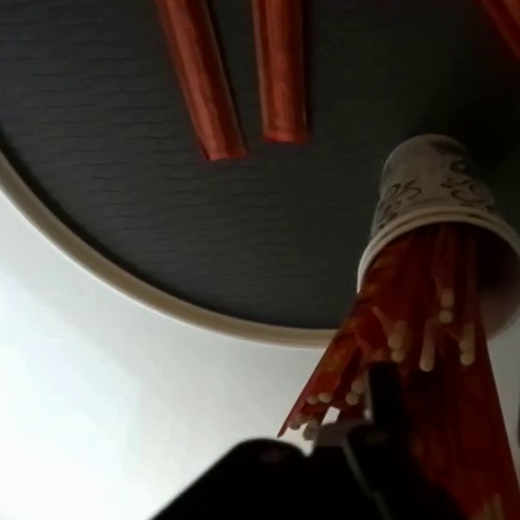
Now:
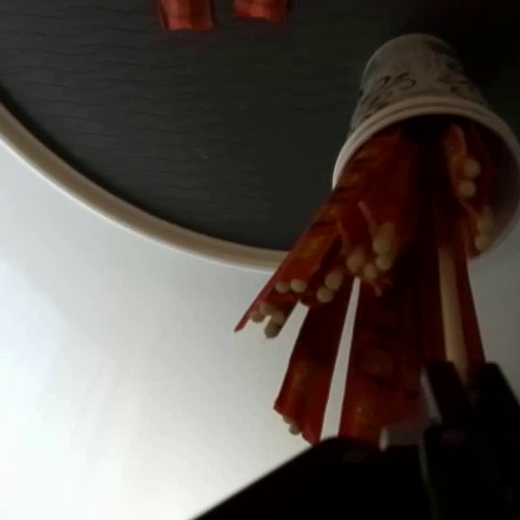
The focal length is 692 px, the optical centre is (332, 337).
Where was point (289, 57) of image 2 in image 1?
[316, 171]
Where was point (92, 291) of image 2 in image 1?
[164, 378]
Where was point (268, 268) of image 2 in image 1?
[317, 348]
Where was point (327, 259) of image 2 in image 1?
[348, 370]
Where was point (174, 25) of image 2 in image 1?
[213, 156]
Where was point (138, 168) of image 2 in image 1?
[196, 273]
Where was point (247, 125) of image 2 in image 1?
[286, 229]
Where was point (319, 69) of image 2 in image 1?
[343, 177]
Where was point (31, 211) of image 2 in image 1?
[108, 316]
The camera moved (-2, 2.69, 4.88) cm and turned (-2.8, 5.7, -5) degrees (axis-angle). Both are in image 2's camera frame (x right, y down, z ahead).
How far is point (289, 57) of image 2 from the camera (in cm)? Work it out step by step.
Same point in image 1: (316, 171)
Lens distortion: small
Without the rotation = (316, 171) rotated by (2.8, -5.7, 5) degrees = (263, 130)
Parallax in y = 130 - 57 = 73 px
Pixels from centre = 130 - 337 = -207 px
Depth = (focal length · move down - pixels from centre · move ahead) / parallax = (692 · 2.69 - (-207) · 4.88) / 73 = (1861.48 - (-1010.16)) / 73 = 2871.64 / 73 = 39.3 cm
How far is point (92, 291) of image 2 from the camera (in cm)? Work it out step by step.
Same point in image 1: (164, 378)
Lens distortion: small
Without the rotation = (164, 378) rotated by (2.8, -5.7, 5) degrees = (88, 327)
Parallax in y = 327 - 291 = 36 px
Pixels from centre = 327 - 337 = -10 px
Depth = (focal length · move down - pixels from centre · move ahead) / parallax = (692 · 2.69 - (-10) · 4.88) / 36 = (1861.48 - (-48.8)) / 36 = 1910.28 / 36 = 53.1 cm
